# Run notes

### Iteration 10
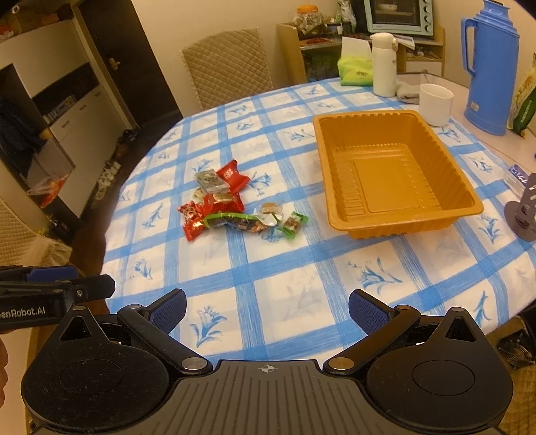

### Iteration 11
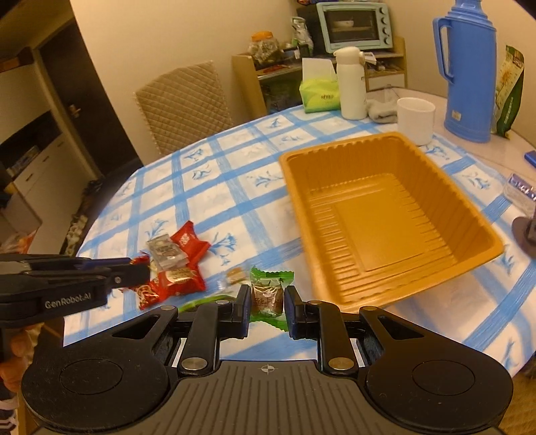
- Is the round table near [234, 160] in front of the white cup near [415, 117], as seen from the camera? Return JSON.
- {"result": false}
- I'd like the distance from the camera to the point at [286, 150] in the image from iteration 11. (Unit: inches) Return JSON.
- {"result_in": 20}
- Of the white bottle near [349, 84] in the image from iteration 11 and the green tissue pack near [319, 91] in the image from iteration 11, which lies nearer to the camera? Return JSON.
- {"result": "white bottle"}
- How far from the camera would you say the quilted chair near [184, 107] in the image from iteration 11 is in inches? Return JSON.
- {"result_in": 43}
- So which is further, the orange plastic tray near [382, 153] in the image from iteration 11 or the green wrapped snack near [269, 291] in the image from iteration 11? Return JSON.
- {"result": "orange plastic tray"}
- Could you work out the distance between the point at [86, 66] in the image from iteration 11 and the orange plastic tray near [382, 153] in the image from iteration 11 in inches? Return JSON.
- {"result_in": 125}
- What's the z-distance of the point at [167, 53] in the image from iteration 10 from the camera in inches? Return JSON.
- {"result_in": 44}
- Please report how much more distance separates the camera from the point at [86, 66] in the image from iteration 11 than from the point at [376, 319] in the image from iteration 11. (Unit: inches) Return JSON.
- {"result_in": 68}
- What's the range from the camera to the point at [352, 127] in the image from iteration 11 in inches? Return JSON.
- {"result_in": 21}
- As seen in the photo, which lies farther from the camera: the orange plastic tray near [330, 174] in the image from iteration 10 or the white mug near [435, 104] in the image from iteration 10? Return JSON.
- {"result": "white mug"}
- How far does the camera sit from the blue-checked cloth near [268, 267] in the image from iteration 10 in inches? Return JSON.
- {"result_in": 13}
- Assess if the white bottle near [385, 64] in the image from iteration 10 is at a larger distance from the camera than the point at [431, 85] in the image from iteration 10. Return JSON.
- {"result": true}
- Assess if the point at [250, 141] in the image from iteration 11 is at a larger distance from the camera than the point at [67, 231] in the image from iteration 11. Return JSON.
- {"result": false}
